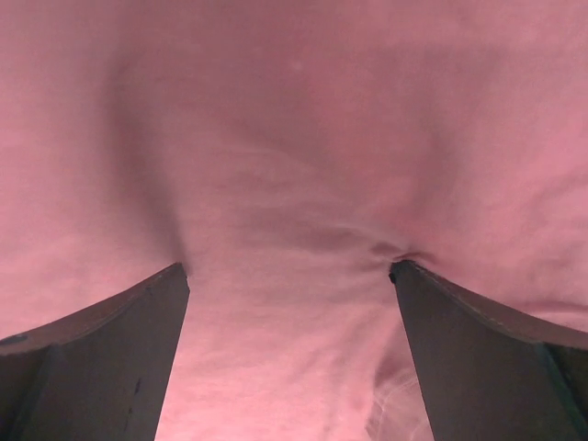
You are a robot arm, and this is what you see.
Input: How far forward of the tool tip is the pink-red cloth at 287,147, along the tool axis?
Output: The pink-red cloth at 287,147 is 19 mm ahead.
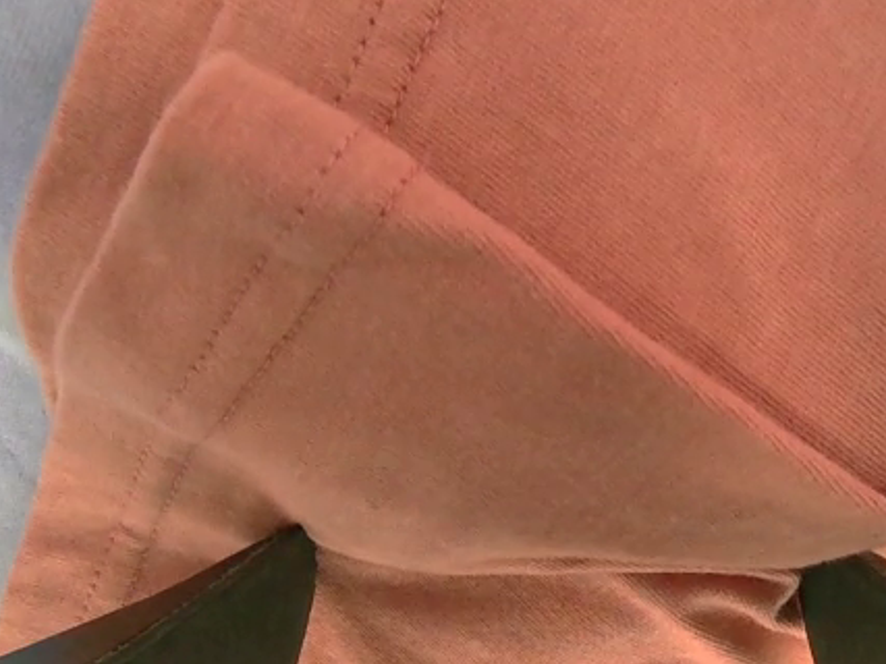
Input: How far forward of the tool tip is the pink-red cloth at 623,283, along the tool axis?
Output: The pink-red cloth at 623,283 is 9 mm ahead.
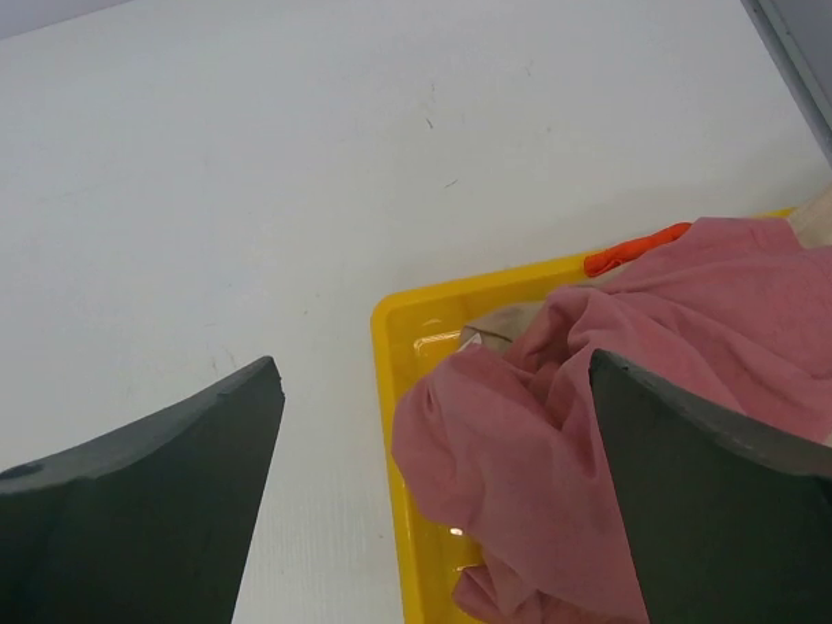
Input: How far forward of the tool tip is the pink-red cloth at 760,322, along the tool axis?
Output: The pink-red cloth at 760,322 is 83 mm ahead.
